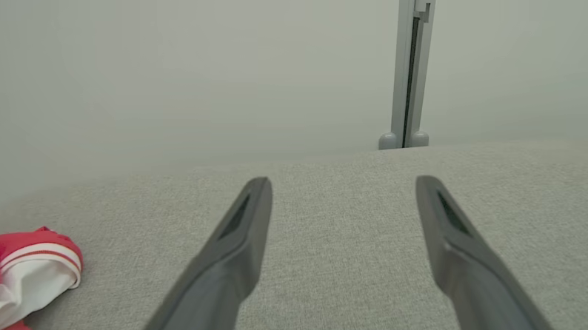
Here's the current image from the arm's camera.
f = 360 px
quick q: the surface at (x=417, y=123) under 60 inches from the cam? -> yes
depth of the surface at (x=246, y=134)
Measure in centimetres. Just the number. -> 77.0
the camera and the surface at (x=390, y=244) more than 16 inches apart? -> no
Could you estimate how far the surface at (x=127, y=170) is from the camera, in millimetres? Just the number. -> 798
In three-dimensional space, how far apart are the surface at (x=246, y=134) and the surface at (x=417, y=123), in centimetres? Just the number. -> 36.5
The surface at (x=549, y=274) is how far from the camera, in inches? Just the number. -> 9.2
